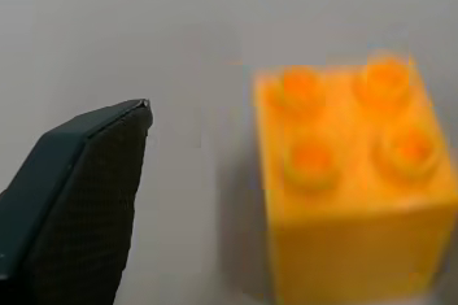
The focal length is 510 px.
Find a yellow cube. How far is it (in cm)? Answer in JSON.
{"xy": [357, 182], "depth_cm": 8.7}
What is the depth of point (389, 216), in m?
0.09
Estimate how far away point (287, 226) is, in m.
0.08
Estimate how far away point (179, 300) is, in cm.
10.4
